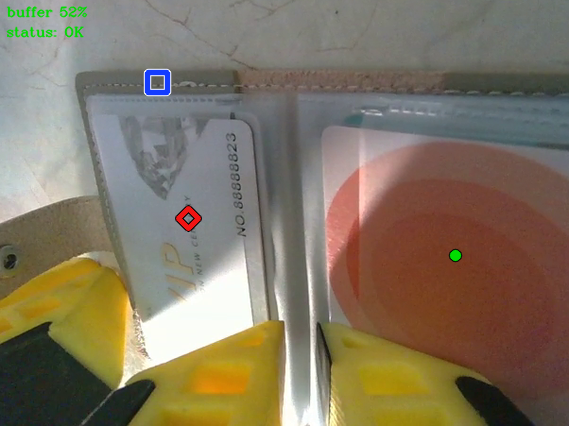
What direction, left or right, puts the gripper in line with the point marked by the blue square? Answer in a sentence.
It's left for the point marked by the blue square.
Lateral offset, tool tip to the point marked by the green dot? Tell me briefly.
Looks like 2.6 cm to the right.
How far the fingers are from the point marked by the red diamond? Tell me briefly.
Around 4.3 cm, I'd say.
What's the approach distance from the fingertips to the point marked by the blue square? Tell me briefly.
About 3.3 cm along the axis.
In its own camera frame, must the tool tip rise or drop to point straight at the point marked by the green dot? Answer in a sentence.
It has to go up to point at the point marked by the green dot.
